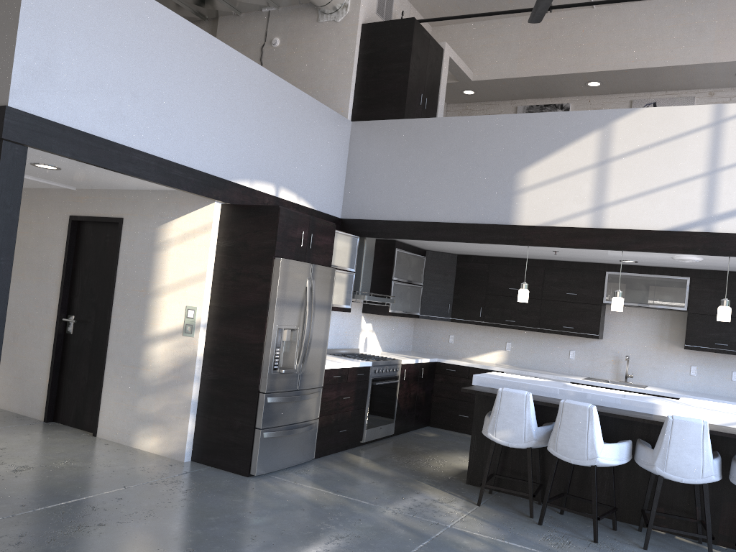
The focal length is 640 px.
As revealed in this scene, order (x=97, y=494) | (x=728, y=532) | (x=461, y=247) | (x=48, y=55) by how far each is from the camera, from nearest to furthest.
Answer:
(x=48, y=55) → (x=97, y=494) → (x=728, y=532) → (x=461, y=247)

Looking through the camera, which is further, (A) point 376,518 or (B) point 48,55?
(A) point 376,518

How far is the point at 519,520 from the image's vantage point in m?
4.75

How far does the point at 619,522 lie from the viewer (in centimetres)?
498

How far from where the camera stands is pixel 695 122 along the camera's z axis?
216 inches

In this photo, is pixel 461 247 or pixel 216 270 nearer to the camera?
pixel 216 270

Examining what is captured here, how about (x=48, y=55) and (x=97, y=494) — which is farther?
(x=97, y=494)

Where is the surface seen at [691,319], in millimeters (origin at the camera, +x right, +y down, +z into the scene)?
(3637, 378, 7159)

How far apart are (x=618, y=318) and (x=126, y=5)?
6.30 meters

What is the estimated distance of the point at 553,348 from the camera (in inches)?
322

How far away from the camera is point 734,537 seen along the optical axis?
4.63 m

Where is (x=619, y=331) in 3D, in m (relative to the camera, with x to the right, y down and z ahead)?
(3.09, 0.56, 7.82)

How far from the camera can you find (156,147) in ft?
15.6

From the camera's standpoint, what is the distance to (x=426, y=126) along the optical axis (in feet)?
22.0

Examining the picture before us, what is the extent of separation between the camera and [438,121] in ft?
21.8

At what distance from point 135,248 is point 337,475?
2.71 m

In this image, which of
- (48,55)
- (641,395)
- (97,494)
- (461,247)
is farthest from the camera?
(461,247)

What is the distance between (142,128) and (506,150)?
11.2 ft

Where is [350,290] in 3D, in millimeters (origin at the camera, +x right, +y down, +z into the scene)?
(-187, 44, 6751)

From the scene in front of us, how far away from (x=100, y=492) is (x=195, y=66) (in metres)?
3.25

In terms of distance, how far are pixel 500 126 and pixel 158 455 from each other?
4420 millimetres

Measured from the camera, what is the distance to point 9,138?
12.3ft

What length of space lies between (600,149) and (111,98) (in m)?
4.17
